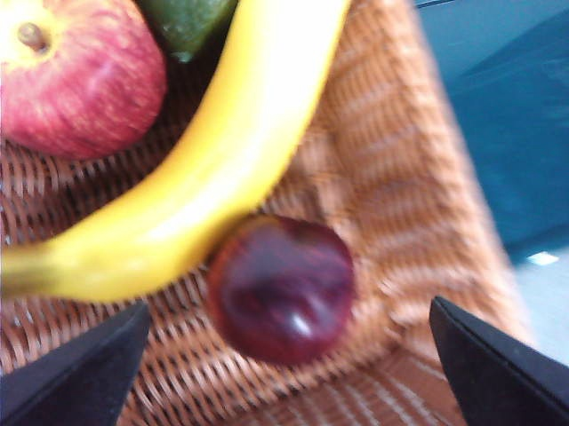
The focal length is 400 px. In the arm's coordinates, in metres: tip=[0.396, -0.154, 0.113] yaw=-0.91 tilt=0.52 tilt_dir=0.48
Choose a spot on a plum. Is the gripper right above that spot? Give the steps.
Plum: at (280, 289)
Going straight down, the gripper lands at: (290, 307)
Offset right in the picture ~ -0.004 m
Offset up in the picture ~ 0.005 m
Picture right, in the arm's axes = (cos(yaw), sin(yaw)) = (cos(-0.91), sin(-0.91)) = (0.614, -0.790)
Picture up, in the arm's axes = (-sin(yaw), cos(yaw)) = (0.790, 0.614)
Move = offset right * picture right + offset up * picture up = -0.004 * (0.614, -0.790) + 0.005 * (0.790, 0.614) = (0.001, 0.006) m
Target = tip + move = (0.396, -0.154) + (0.001, 0.006) = (0.397, -0.148) m
Distance to move = sqrt(0.001**2 + 0.006**2) = 0.006 m
Lined up (within 0.02 m)? 0.006 < 0.02, so yes
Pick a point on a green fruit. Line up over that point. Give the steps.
Green fruit: at (182, 22)
Going straight down, the gripper lands at: (290, 307)
Offset right in the picture ~ -0.041 m
Offset up in the picture ~ 0.110 m
Picture right, in the arm's axes = (cos(yaw), sin(yaw)) = (cos(-0.91), sin(-0.91)) = (0.614, -0.790)
Picture up, in the arm's axes = (-sin(yaw), cos(yaw)) = (0.790, 0.614)
Move = offset right * picture right + offset up * picture up = -0.041 * (0.614, -0.790) + 0.110 * (0.790, 0.614) = (0.062, 0.100) m
Target = tip + move = (0.396, -0.154) + (0.062, 0.100) = (0.458, -0.054) m
Distance to move = sqrt(0.062**2 + 0.100**2) = 0.118 m
Lined up before the move (within 0.02 m)? 0.118 >= 0.02, so no
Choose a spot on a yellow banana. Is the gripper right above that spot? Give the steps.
Yellow banana: at (204, 168)
Going straight down, the gripper lands at: (290, 307)
Offset right in the picture ~ -0.031 m
Offset up in the picture ~ 0.051 m
Picture right, in the arm's axes = (cos(yaw), sin(yaw)) = (cos(-0.91), sin(-0.91)) = (0.614, -0.790)
Picture up, in the arm's axes = (-sin(yaw), cos(yaw)) = (0.790, 0.614)
Move = offset right * picture right + offset up * picture up = -0.031 * (0.614, -0.790) + 0.051 * (0.790, 0.614) = (0.021, 0.056) m
Target = tip + move = (0.396, -0.154) + (0.021, 0.056) = (0.417, -0.098) m
Distance to move = sqrt(0.021**2 + 0.056**2) = 0.060 m
Lined up (within 0.02 m)? 0.060 >= 0.02, so no
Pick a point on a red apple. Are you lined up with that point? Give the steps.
Red apple: at (81, 81)
Going straight down, the gripper lands at: (290, 307)
Offset right in the picture ~ -0.068 m
Offset up in the picture ~ 0.073 m
Picture right, in the arm's axes = (cos(yaw), sin(yaw)) = (cos(-0.91), sin(-0.91)) = (0.614, -0.790)
Picture up, in the arm's axes = (-sin(yaw), cos(yaw)) = (0.790, 0.614)
Move = offset right * picture right + offset up * picture up = -0.068 * (0.614, -0.790) + 0.073 * (0.790, 0.614) = (0.016, 0.099) m
Target = tip + move = (0.396, -0.154) + (0.016, 0.099) = (0.412, -0.055) m
Distance to move = sqrt(0.016**2 + 0.099**2) = 0.100 m
Lined up (within 0.02 m)? 0.100 >= 0.02, so no
